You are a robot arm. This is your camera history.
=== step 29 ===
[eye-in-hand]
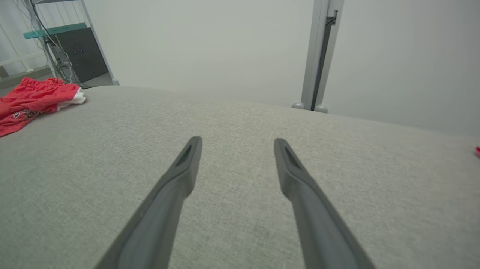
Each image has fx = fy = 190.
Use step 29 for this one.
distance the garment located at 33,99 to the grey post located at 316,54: 652 mm
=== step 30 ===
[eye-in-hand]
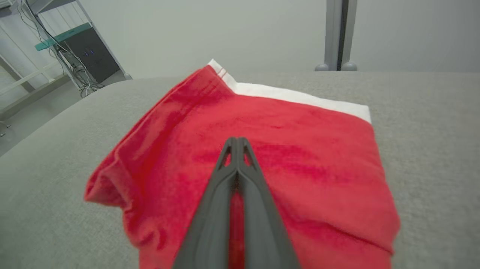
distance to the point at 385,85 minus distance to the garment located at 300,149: 94 mm
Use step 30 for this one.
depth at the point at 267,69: 594 mm
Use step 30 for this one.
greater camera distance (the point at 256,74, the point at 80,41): the point at 80,41
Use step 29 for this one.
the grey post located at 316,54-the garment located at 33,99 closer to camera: the garment
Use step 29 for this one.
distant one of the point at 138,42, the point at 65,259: the point at 138,42
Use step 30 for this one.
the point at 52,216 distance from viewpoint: 177 mm
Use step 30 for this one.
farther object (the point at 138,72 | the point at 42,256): the point at 138,72
